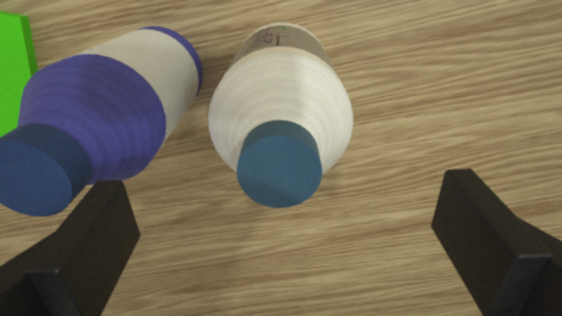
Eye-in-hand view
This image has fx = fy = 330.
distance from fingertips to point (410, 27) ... 171mm
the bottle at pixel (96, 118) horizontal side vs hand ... Left
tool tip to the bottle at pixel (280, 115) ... 35mm
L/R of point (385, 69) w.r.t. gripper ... Right
